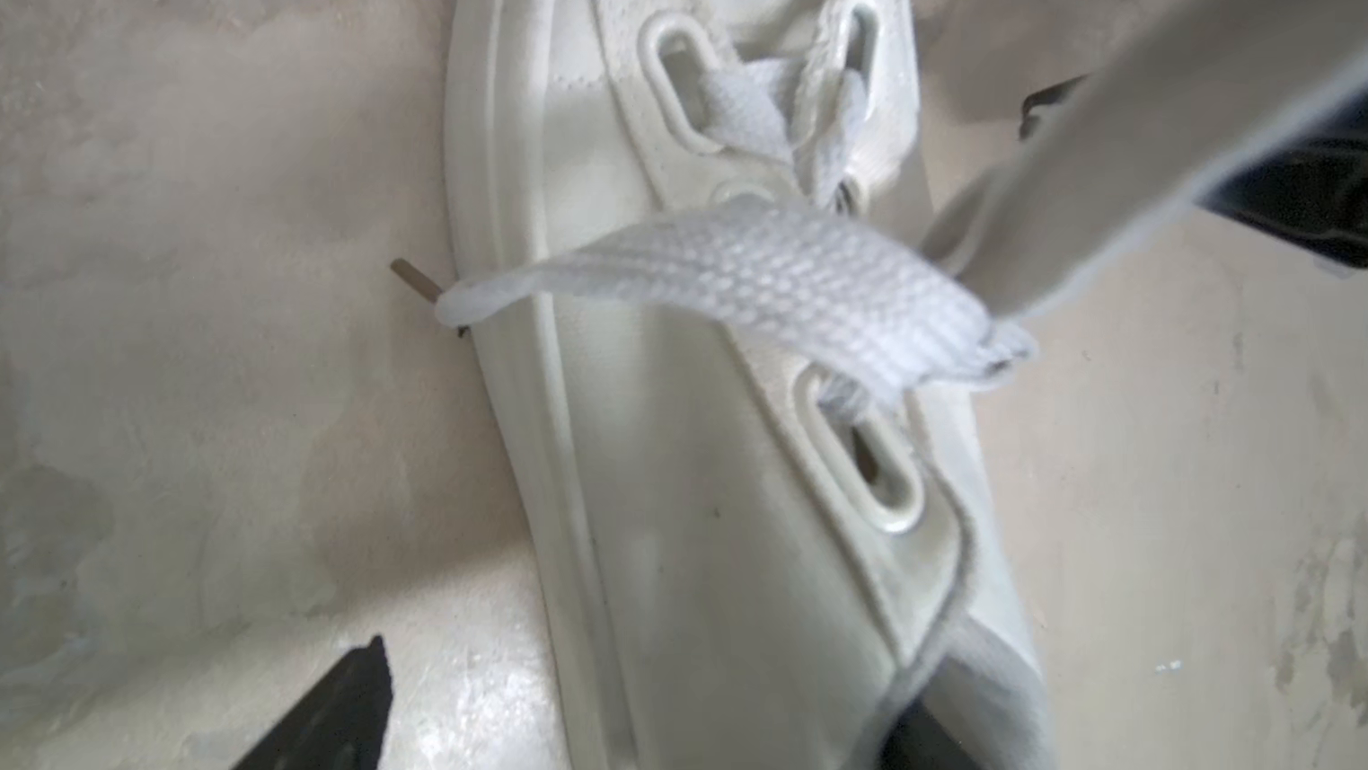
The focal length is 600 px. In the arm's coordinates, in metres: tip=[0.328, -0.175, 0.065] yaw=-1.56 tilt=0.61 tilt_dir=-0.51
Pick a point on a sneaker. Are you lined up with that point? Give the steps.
Sneaker: at (689, 414)
Where the gripper would land if lowered vertically: (585, 661)
Error right in the picture ≈ 0.010 m
Error up in the picture ≈ 0.041 m
Picture right, in the arm's axes = (cos(yaw), sin(yaw)) = (cos(-1.56), sin(-1.56)) = (0.011, -1.000)
Picture up, in the arm's axes = (-sin(yaw), cos(yaw)) = (1.000, 0.011)
Move = error right × picture right + error up × picture up = 0.010 × (0.011, -1.000) + 0.041 × (1.000, 0.011) = (0.041, -0.010) m
Goal = tip + move = (0.328, -0.175) + (0.041, -0.010) = (0.369, -0.185) m
Distance to move = √(0.041² + (-0.010)²) = 0.042 m
Lined up (within 0.02 m)? 0.042 ≥ 0.02, so no
